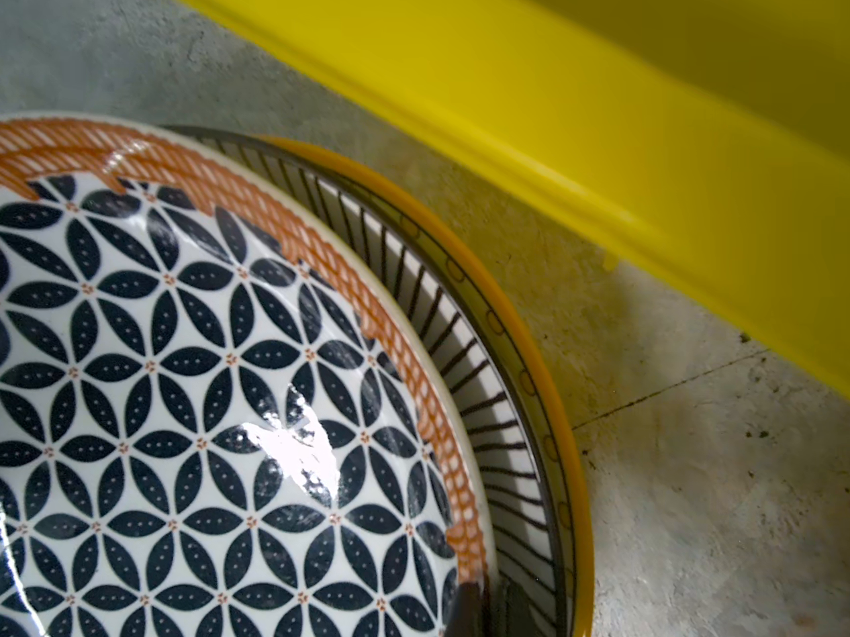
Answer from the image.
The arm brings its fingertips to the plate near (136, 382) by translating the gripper 10.4 centimeters to the left, 1.8 centimeters up and 5.6 centimeters forward.
